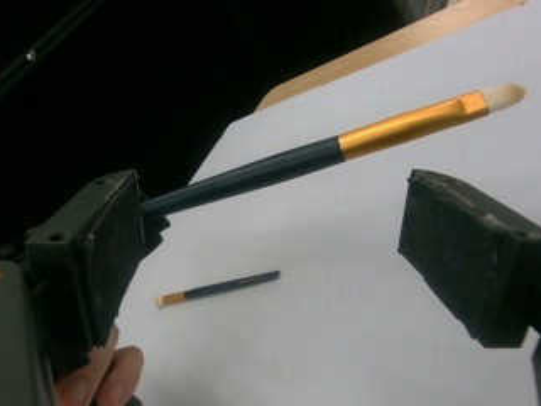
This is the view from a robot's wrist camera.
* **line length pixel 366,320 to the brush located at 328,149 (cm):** 13
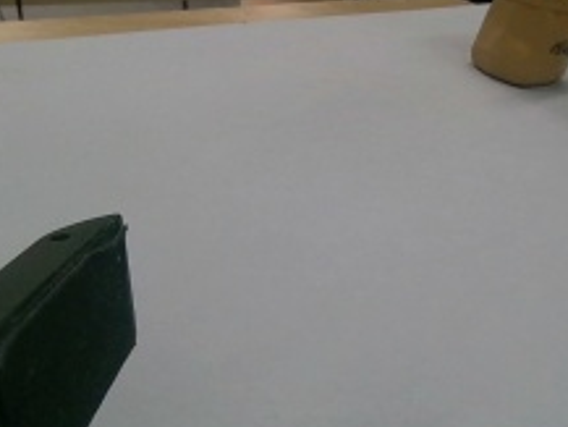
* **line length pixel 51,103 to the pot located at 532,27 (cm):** 34
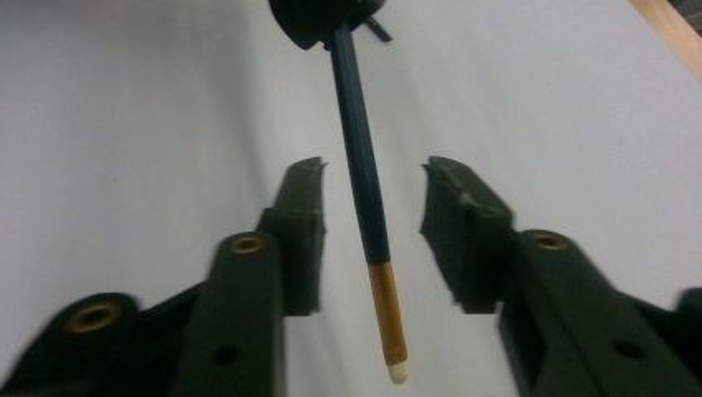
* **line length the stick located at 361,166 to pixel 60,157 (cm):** 17
